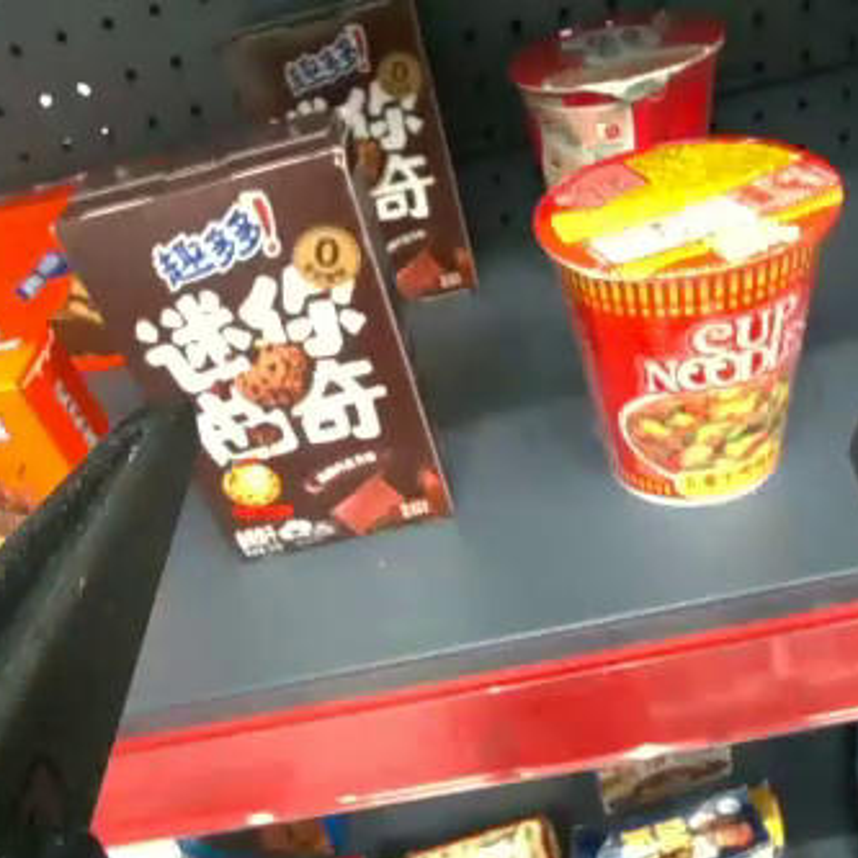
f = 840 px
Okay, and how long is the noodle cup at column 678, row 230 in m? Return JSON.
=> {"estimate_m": 0.121}
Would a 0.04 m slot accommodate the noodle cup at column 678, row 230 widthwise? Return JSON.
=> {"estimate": false}
